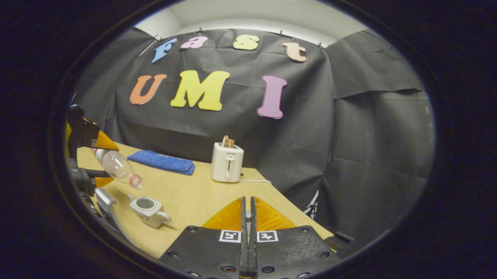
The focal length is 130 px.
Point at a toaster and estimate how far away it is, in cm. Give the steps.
Pixel: (227, 162)
Endpoints: (212, 161), (241, 164)
Apparent size = sqrt((241 - 212)^2 + (164 - 161)^2) = 29 px
Real size ≈ 12.8 cm
Distance from the camera = focal length * real size / apparent size = 130 * 12.8 / 29 = 57.4 cm
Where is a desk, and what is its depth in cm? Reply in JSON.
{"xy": [202, 193], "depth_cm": 39.9}
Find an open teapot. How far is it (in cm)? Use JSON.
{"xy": [149, 209], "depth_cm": 15.9}
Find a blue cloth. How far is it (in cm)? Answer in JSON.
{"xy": [163, 162], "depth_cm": 53.8}
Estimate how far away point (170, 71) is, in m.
0.610
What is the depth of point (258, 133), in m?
0.740
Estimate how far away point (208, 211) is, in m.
0.302
